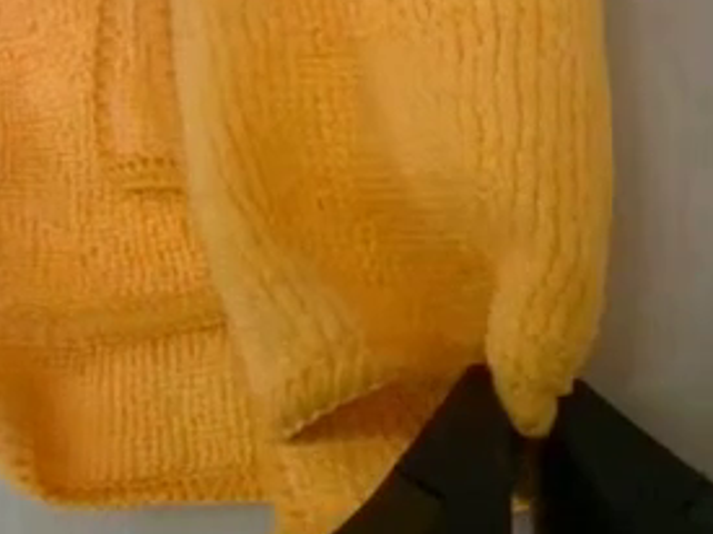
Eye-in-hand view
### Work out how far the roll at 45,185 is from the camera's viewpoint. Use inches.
Roughly 5.5 inches from the viewpoint.

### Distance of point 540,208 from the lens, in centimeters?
9.9 centimeters from the camera.

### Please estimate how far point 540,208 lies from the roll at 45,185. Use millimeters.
I'd say 82 millimeters.

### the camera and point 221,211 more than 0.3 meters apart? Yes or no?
No.

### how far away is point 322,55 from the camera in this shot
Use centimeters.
11.6 centimeters, roughly.

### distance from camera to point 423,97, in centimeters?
Depth: 10.6 centimeters.

